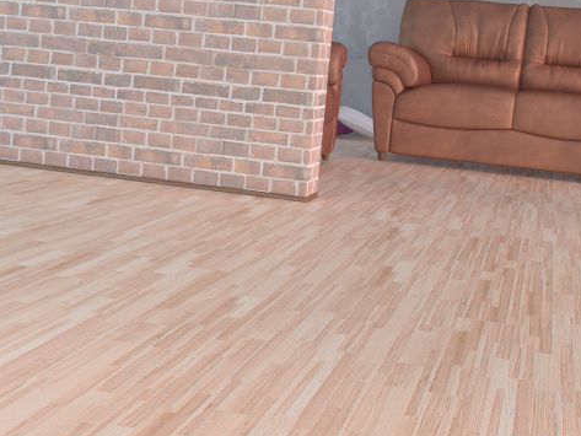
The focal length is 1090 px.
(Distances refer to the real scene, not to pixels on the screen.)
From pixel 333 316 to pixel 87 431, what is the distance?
913mm

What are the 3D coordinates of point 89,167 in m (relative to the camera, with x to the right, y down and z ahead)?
(-0.80, -0.20, 4.32)

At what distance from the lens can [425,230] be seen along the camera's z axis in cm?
373

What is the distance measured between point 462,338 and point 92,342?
0.79 m

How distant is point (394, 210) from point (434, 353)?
1962 millimetres

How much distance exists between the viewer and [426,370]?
207 centimetres

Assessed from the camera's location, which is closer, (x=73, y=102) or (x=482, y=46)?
(x=73, y=102)

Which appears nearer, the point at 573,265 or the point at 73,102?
the point at 573,265

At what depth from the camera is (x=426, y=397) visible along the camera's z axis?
191 centimetres

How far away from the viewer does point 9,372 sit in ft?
5.99

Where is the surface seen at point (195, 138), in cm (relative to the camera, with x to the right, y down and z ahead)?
(-37, -31, 420)

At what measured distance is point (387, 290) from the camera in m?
2.73

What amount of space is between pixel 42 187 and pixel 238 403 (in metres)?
2.29

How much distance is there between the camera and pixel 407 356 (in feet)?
7.06

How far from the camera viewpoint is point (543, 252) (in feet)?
11.5

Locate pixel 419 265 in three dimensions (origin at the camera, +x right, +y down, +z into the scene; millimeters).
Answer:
(363, 134, 3089)

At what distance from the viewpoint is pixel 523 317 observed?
2579 millimetres

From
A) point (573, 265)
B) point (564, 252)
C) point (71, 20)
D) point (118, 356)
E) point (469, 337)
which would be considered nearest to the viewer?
point (118, 356)

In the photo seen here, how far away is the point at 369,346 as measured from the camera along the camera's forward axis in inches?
86.5

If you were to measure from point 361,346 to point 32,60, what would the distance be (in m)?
2.59

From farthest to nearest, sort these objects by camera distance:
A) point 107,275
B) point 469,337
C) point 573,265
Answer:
point 573,265 → point 107,275 → point 469,337

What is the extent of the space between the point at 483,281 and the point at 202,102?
5.31ft

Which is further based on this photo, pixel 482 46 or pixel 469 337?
pixel 482 46
